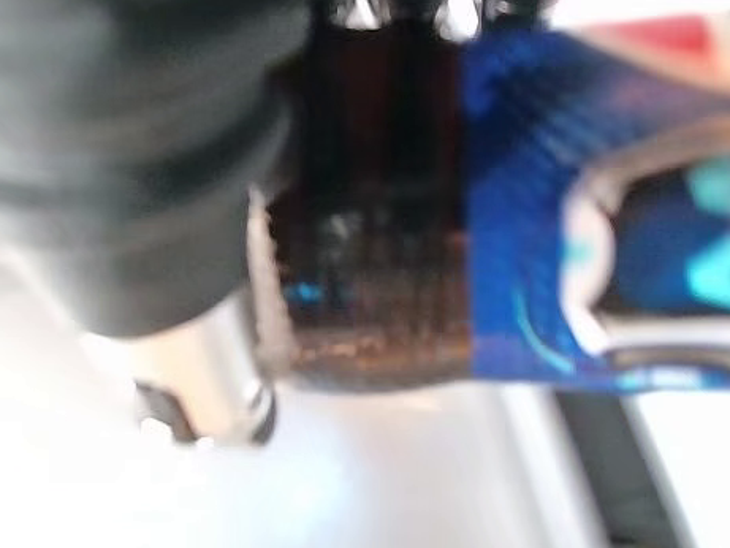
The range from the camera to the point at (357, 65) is 0.088m.
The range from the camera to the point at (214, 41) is 0.048m.
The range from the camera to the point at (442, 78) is 0.089m.
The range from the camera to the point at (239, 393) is 0.094m.
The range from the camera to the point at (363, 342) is 0.099m.
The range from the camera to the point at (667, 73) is 0.084m.
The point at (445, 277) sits 0.097m from the camera.
